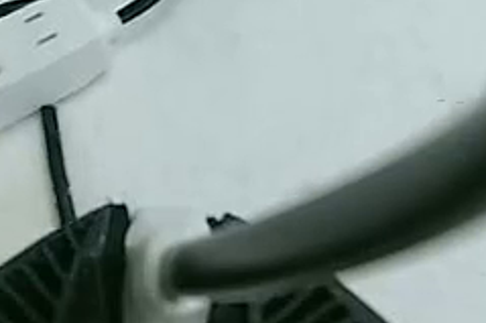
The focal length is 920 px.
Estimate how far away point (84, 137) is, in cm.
28.5
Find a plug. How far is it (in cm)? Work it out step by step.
Pixel: (49, 47)
Edges: (16, 10), (60, 97)
Span in pixels = sqrt((60 - 16)^2 + (97 - 10)^2) = 97 px
Physical span ≈ 3.1 cm
Depth = focal length * physical span / span in pixels = 920 * 3.1 / 97 = 29.4 cm
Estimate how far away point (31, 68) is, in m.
0.286
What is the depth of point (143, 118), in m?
0.284
